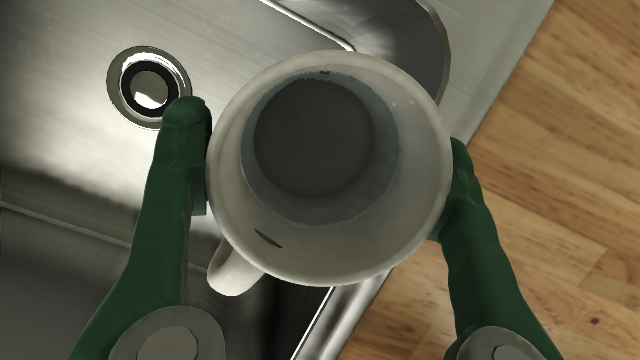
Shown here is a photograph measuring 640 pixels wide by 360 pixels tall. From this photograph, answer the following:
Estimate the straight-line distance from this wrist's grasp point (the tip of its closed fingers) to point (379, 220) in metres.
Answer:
0.040

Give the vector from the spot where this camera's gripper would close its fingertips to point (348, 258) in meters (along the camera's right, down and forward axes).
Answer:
(0.010, 0.044, -0.013)

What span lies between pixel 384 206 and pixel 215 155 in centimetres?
7.8

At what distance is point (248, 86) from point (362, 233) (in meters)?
0.078

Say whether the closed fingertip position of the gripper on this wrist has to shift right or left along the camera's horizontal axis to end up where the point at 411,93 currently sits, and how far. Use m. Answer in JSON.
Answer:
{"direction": "right", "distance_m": 0.027}

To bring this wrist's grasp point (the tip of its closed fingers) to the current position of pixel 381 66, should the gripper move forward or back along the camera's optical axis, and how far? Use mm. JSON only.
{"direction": "back", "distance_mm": 44}

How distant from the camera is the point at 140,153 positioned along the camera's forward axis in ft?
1.226

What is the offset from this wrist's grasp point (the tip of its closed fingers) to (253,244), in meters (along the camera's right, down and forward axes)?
(-0.024, 0.036, -0.025)

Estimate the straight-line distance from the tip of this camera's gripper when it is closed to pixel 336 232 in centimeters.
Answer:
3.9

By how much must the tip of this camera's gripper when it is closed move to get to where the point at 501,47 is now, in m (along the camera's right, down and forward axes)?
(0.118, -0.073, 0.071)

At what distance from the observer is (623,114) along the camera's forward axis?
23.2 cm

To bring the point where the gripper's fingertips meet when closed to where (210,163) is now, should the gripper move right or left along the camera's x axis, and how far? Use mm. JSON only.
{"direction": "left", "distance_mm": 34}

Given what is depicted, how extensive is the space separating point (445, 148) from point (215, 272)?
0.097 meters

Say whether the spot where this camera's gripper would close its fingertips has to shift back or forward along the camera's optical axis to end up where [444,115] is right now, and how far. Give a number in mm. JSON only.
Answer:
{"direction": "forward", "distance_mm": 82}

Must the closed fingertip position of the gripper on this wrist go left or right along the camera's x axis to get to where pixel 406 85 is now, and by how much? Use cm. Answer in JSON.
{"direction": "right", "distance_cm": 2.5}

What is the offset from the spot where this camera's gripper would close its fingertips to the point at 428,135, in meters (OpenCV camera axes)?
(0.036, -0.001, -0.028)

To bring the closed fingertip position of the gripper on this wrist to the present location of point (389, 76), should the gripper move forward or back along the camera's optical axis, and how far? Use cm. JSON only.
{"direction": "back", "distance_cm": 4.2}

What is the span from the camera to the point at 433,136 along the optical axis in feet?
0.338

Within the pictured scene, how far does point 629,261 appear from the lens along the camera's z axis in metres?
0.276

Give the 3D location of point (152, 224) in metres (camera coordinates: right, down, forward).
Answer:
(-0.040, 0.011, 0.074)
